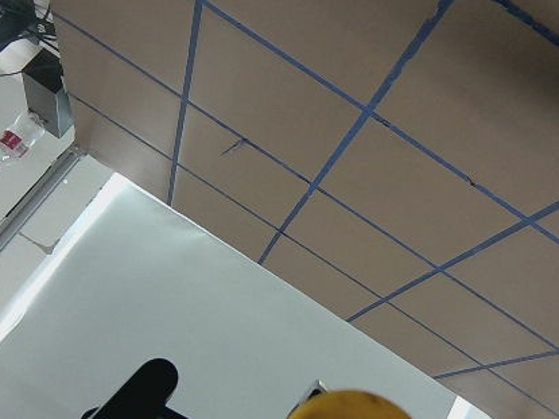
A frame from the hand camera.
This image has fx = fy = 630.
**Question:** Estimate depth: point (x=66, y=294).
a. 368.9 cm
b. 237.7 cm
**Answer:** b

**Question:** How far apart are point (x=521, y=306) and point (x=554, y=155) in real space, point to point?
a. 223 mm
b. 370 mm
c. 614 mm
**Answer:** b

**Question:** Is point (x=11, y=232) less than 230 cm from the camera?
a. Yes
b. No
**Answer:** a

